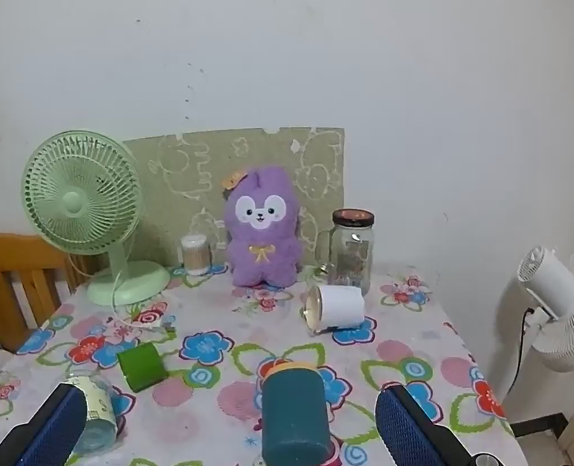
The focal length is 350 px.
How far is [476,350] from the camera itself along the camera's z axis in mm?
817

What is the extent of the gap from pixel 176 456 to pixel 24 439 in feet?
0.929

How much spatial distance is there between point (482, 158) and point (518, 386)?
2.506 feet

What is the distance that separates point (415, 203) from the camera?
0.703 metres

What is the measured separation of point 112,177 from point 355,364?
43.9 centimetres

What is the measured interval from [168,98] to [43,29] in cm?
36.5

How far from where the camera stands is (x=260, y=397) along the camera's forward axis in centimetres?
36.9

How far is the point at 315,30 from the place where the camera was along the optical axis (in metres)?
0.594

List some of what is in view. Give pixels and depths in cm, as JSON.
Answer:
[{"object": "teal cup", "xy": [296, 422], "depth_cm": 27.4}, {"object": "table", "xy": [432, 348], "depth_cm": 45.5}]

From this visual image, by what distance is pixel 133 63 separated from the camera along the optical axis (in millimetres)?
598

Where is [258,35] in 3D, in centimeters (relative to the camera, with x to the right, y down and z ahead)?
(-3.8, -38.3, 59.5)

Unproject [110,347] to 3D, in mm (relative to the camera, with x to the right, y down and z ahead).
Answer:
(-261, 167, 450)

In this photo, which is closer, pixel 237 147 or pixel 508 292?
pixel 237 147

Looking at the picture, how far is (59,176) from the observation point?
453mm

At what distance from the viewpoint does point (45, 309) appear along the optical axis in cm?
72.7

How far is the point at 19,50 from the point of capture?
0.552 m

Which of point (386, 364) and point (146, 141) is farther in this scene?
point (146, 141)

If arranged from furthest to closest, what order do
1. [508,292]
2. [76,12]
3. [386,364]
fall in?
[508,292]
[76,12]
[386,364]
